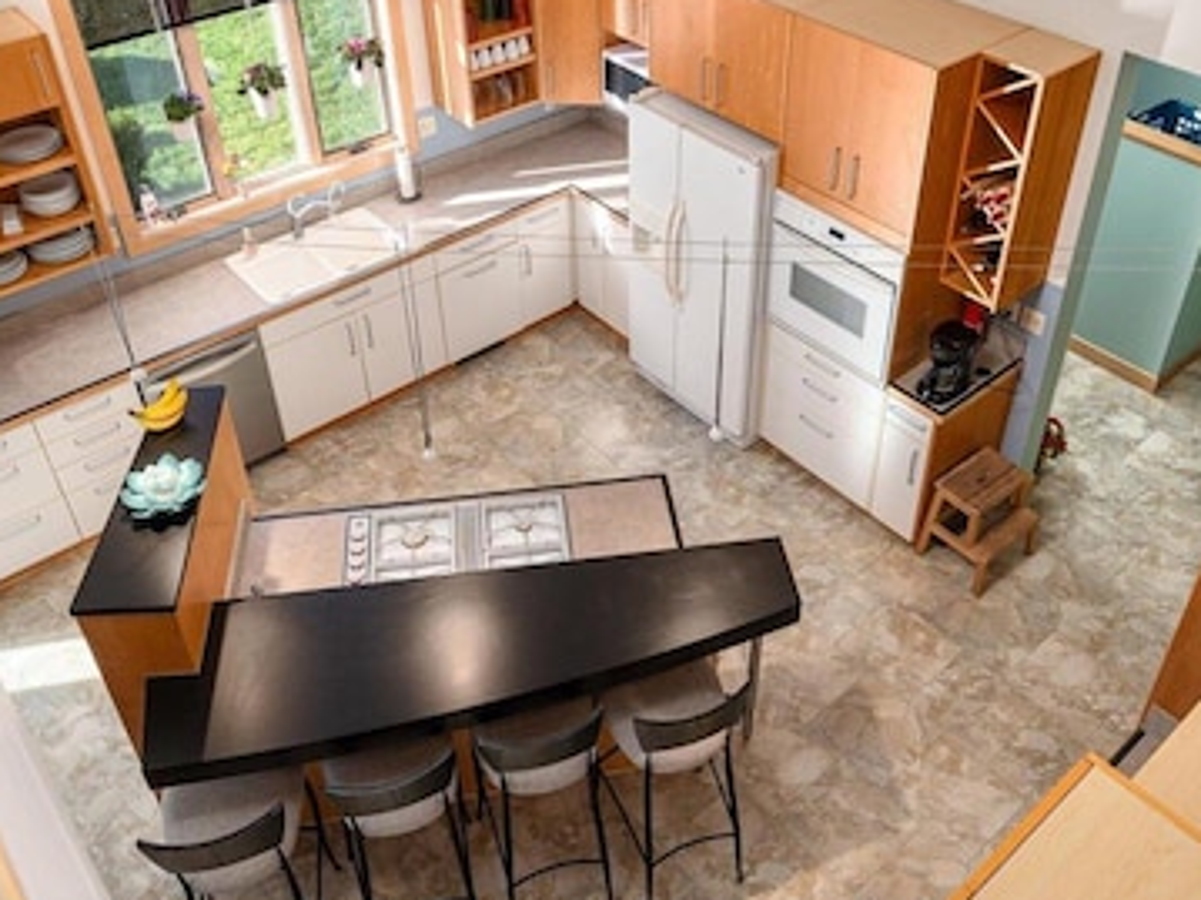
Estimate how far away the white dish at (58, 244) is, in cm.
500.8
